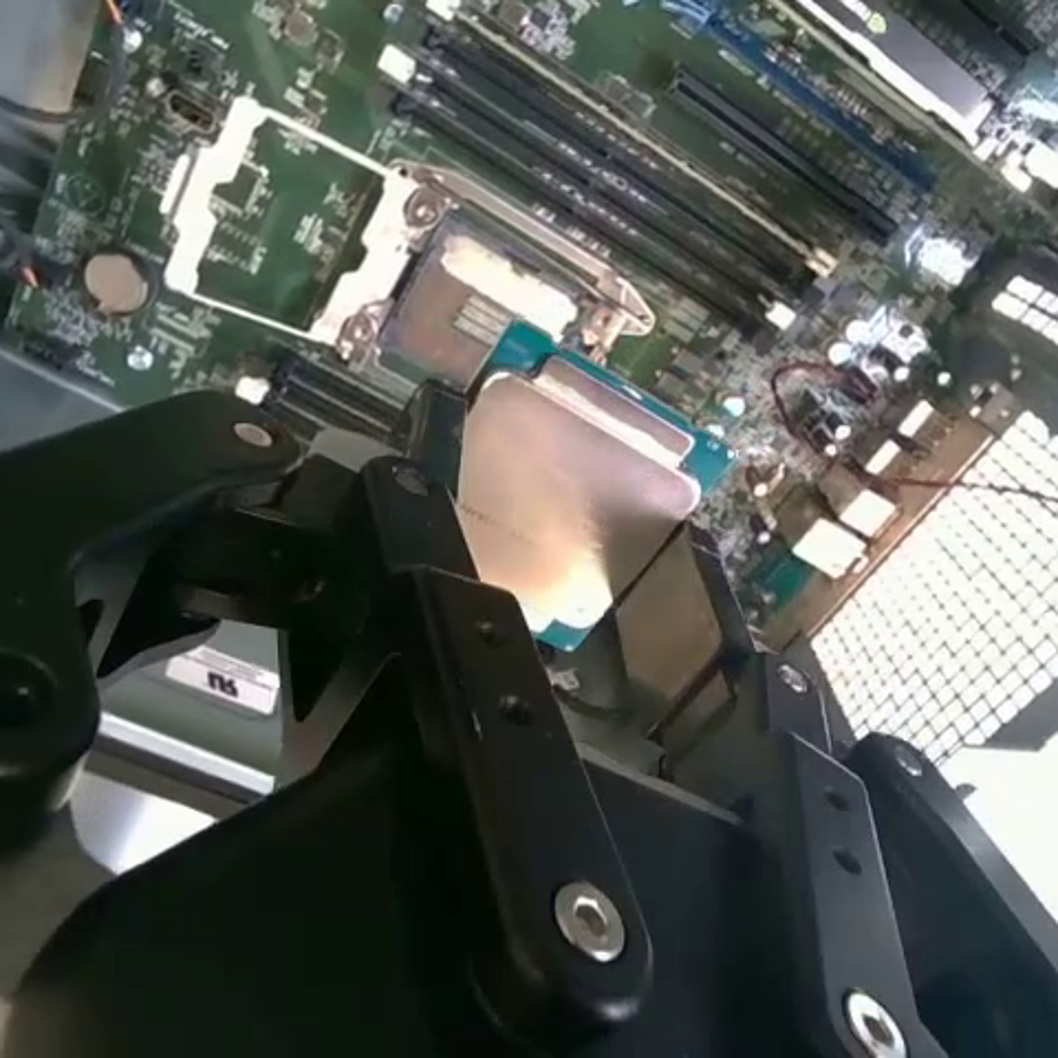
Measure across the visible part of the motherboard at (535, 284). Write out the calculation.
Physical size ≈ 32.1 cm
Edge pixels: (29, 284), (959, 284)
Size in pixels = 959 − 29 = 930 px
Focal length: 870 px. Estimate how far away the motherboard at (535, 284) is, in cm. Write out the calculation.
Distance = focal length × physical size / size in pixels = 870 × 32.1 / 930 = 30.0 cm
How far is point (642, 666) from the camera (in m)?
0.142
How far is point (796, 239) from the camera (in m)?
0.281
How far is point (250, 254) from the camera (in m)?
0.292
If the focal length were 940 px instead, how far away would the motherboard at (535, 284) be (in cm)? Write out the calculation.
Distance = focal length × physical size / size in pixels = 940 × 32.1 / 930 = 32.4 cm
